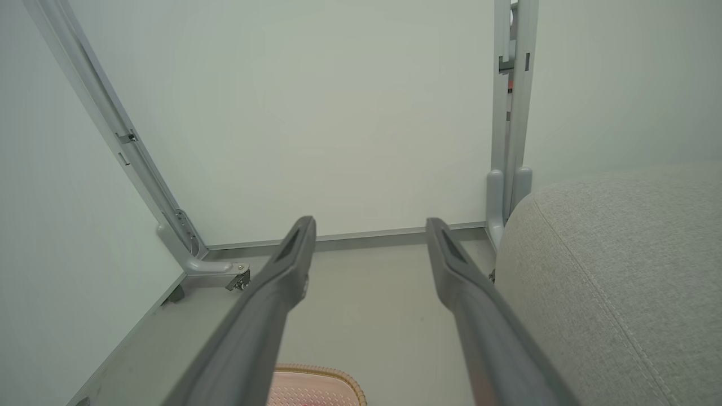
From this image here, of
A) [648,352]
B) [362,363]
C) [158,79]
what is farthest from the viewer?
[158,79]

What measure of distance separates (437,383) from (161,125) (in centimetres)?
87.1

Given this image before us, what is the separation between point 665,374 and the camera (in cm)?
18.2

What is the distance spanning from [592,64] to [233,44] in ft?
2.44

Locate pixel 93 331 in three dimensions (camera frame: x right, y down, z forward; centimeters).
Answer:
(-57.3, 27.5, 55.9)

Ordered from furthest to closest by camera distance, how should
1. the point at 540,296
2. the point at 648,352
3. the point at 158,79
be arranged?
the point at 158,79, the point at 540,296, the point at 648,352

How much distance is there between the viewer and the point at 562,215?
345mm

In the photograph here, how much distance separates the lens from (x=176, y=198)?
82.4cm

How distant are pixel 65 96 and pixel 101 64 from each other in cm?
14.9

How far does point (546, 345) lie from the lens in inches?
11.34

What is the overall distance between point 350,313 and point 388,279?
0.14m

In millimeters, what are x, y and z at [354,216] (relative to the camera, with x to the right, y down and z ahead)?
(-22, 41, 794)

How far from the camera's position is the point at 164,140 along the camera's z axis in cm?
72.8

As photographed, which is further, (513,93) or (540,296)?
(513,93)

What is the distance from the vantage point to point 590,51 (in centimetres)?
52.1

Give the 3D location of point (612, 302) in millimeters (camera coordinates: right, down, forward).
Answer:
(223, 89, 238)

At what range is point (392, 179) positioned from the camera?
2.364ft

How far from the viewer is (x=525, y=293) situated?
34.8 cm

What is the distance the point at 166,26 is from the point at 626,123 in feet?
3.35

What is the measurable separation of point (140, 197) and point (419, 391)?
0.78 meters

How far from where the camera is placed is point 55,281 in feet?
1.65

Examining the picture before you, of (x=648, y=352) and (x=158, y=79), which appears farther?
(x=158, y=79)
